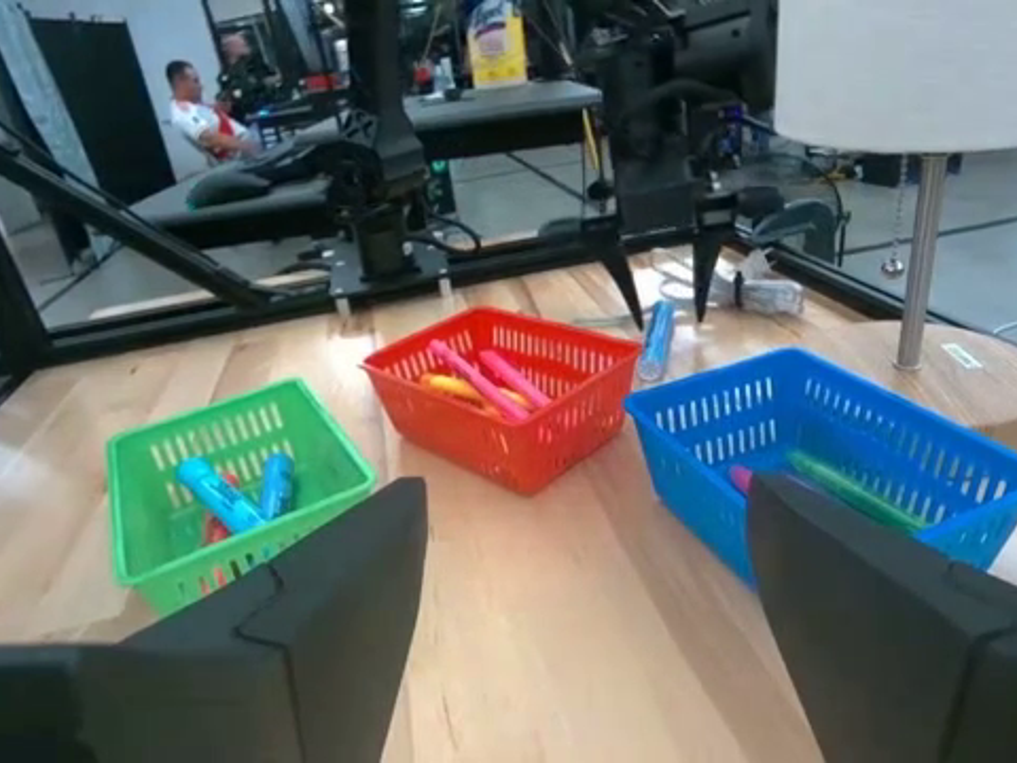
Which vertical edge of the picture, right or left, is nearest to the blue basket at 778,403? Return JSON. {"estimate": "right"}
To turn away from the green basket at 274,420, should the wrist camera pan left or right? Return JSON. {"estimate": "right"}
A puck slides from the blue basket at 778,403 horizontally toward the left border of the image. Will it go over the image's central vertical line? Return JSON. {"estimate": "yes"}
